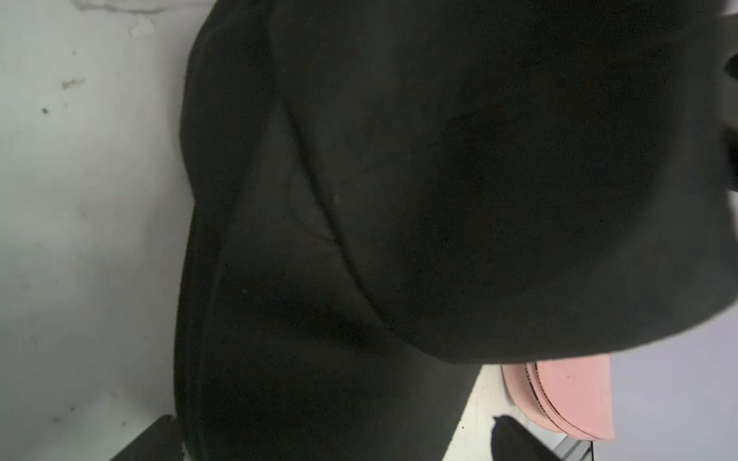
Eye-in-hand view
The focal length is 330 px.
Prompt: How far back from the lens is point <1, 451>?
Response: Point <1, 451> sits about 7.8 cm away.

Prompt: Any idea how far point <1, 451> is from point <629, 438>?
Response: That's roughly 82.3 cm.

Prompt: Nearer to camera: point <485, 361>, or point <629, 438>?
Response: Point <485, 361>, by the look of it.

